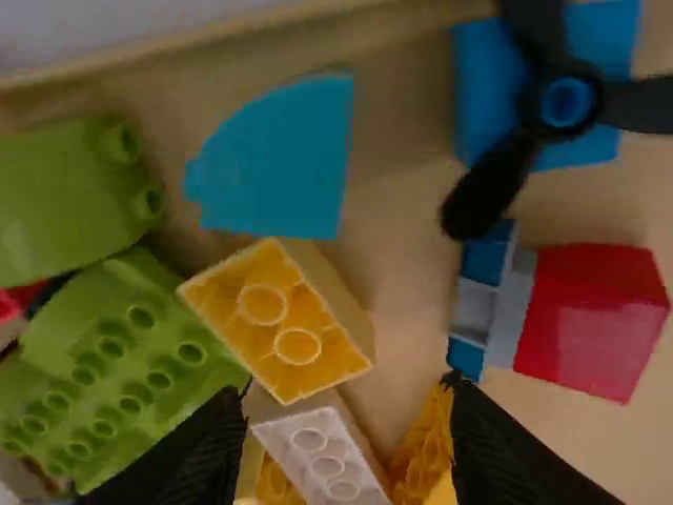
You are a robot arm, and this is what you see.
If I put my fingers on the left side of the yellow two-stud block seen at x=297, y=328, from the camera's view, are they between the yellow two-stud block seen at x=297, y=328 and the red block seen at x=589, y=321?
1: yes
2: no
2: no
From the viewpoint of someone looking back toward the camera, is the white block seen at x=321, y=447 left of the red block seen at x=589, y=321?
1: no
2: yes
1: no
